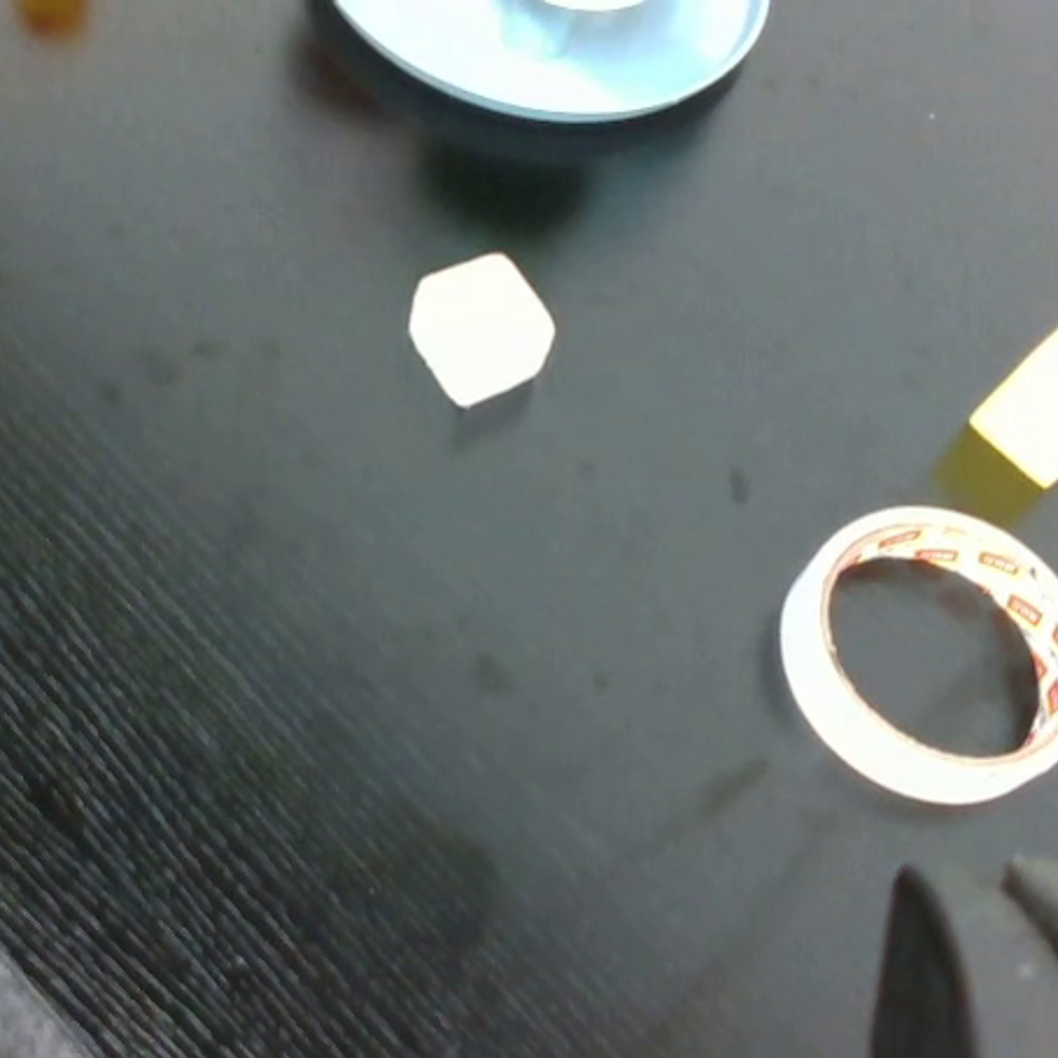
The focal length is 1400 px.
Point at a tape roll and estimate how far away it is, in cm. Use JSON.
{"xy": [942, 537], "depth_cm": 45.4}
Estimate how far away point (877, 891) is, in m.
0.408
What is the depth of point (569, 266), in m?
0.495
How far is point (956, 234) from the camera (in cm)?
53.4
